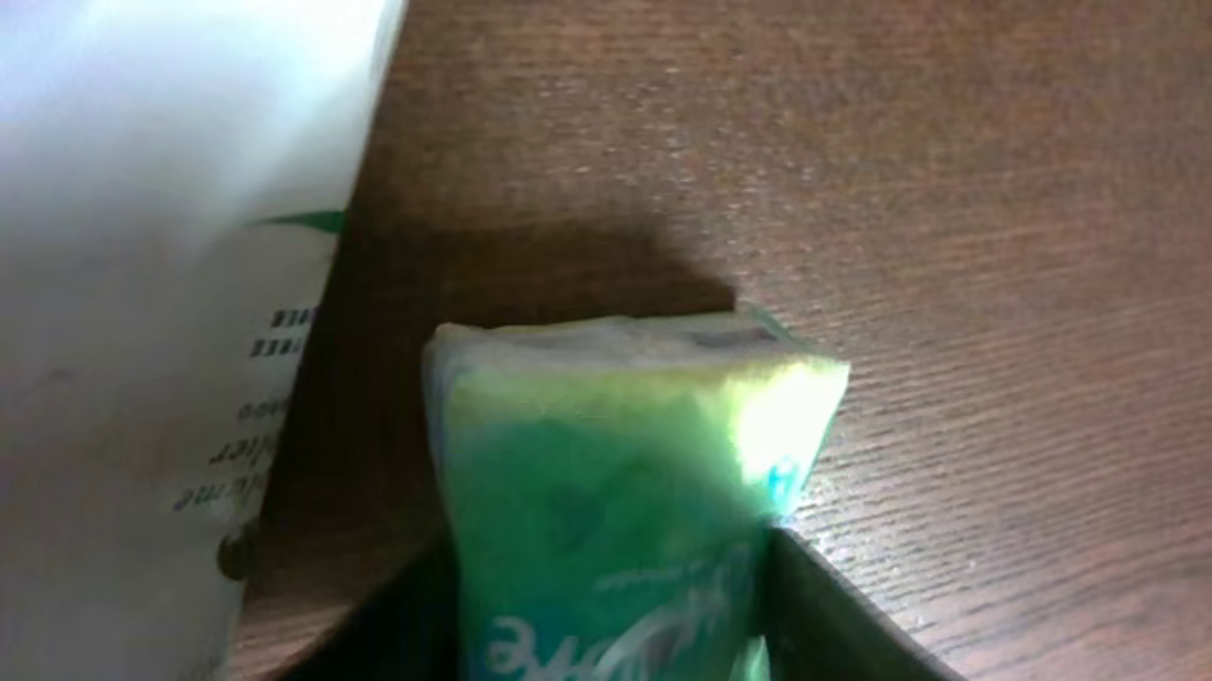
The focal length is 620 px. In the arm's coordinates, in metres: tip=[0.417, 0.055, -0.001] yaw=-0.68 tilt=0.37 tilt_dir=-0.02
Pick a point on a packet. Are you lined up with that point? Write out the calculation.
Packet: at (625, 436)
Going straight down, the gripper lands at: (599, 563)
Offset right in the image ≈ -0.003 m
Offset up in the image ≈ 0.029 m
Image right, in the arm's axes = (cos(yaw), sin(yaw)) = (cos(-0.68), sin(-0.68)) = (0.778, -0.629)
Image up, in the arm's axes = (-sin(yaw), cos(yaw)) = (0.629, 0.778)
Move = offset right × image right + offset up × image up = -0.003 × (0.778, -0.629) + 0.029 × (0.629, 0.778) = (0.016, 0.024) m
Goal = tip + move = (0.417, 0.055) + (0.016, 0.024) = (0.433, 0.079) m
Distance to move = √(0.016² + 0.024²) = 0.029 m
Lined up (within 0.02 m)? 0.029 ≥ 0.02, so no
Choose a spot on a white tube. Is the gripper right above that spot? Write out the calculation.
White tube: at (171, 246)
Going straight down, the gripper lands at: (599, 563)
Offset right in the image ≈ -0.053 m
Offset up in the image ≈ 0.048 m
Image right, in the arm's axes = (cos(yaw), sin(yaw)) = (cos(-0.68), sin(-0.68)) = (0.778, -0.629)
Image up, in the arm's axes = (-sin(yaw), cos(yaw)) = (0.629, 0.778)
Move = offset right × image right + offset up × image up = -0.053 × (0.778, -0.629) + 0.048 × (0.629, 0.778) = (-0.011, 0.071) m
Goal = tip + move = (0.417, 0.055) + (-0.011, 0.071) = (0.406, 0.126) m
Distance to move = √((-0.011)² + 0.071²) = 0.072 m
Lined up (within 0.02 m)? 0.072 ≥ 0.02, so no
